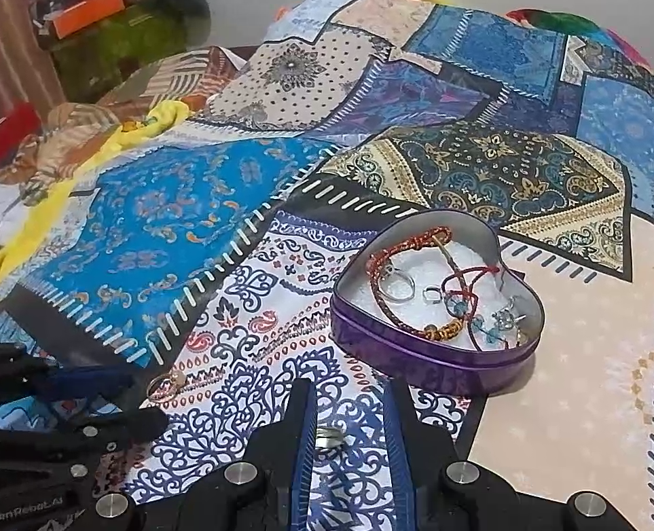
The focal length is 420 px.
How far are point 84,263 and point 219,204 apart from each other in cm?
11.6

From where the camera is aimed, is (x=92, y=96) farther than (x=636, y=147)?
Yes

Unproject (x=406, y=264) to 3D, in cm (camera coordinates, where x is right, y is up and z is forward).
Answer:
(4.1, 0.1, 21.3)

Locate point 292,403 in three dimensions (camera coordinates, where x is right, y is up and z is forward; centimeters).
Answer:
(-0.9, -3.5, 10.5)

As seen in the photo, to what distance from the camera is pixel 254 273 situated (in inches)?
10.05

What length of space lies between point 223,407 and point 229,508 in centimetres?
14.2

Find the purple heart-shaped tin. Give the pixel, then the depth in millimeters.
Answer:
[425, 364], 178 millimeters

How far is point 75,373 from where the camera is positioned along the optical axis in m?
0.191

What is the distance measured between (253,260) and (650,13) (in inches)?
60.55

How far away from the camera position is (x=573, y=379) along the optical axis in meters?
0.183

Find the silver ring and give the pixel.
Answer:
(330, 437)

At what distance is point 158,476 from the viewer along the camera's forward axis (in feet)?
0.566

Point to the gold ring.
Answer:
[167,385]

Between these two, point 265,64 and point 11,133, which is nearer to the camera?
point 265,64

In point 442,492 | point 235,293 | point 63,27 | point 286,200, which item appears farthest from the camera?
point 63,27

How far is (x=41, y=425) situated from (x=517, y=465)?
0.261 metres

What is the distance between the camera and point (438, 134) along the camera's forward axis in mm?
321

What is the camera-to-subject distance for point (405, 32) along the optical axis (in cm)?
64.2

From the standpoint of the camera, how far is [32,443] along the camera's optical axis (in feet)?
0.421

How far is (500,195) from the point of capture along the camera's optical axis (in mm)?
286

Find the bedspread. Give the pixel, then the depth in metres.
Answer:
(595,385), 0.178 metres
